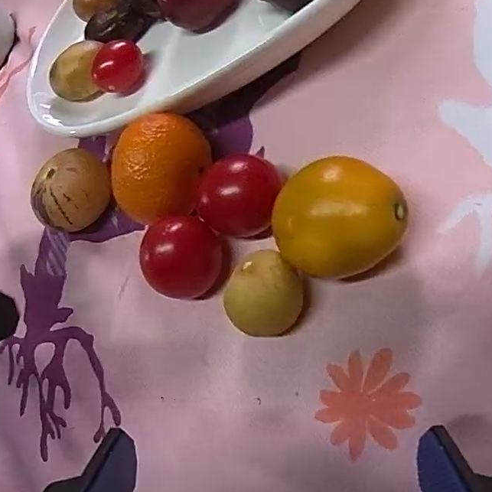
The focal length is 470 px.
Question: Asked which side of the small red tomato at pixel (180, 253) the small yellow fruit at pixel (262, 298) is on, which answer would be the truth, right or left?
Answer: Right.

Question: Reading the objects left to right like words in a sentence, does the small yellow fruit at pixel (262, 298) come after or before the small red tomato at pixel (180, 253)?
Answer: After.

